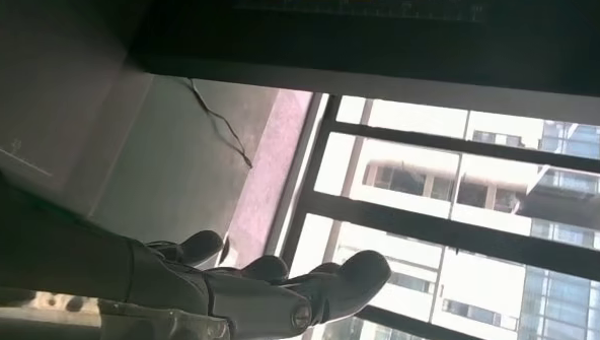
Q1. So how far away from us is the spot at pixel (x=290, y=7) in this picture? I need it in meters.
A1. 0.324 m.

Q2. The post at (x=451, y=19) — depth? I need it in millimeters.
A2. 286 mm.

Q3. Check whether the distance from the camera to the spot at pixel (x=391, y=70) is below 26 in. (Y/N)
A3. Y.

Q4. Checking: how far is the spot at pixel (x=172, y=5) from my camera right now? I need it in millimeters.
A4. 360 mm.

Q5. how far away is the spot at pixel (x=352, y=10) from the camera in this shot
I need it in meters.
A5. 0.308 m.

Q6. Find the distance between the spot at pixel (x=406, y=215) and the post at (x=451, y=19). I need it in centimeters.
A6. 176.4 cm.

